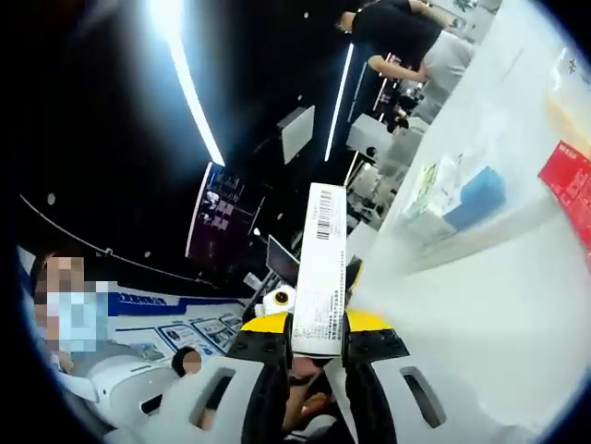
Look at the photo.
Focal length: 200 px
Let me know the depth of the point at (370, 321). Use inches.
about 4 inches
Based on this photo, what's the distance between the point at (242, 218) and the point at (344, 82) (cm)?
about 411 centimeters
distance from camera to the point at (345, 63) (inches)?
about 114 inches
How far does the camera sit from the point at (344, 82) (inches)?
about 136 inches
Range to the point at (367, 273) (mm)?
about 534 millimeters
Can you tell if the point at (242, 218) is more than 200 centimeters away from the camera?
no
